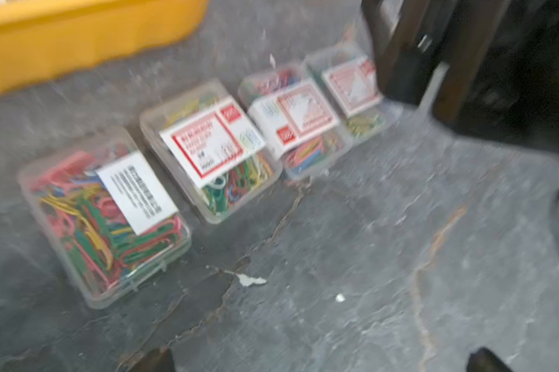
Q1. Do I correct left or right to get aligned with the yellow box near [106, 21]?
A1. Looks like left.

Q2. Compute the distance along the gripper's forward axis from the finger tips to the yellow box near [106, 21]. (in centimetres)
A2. Still 13.3 cm.

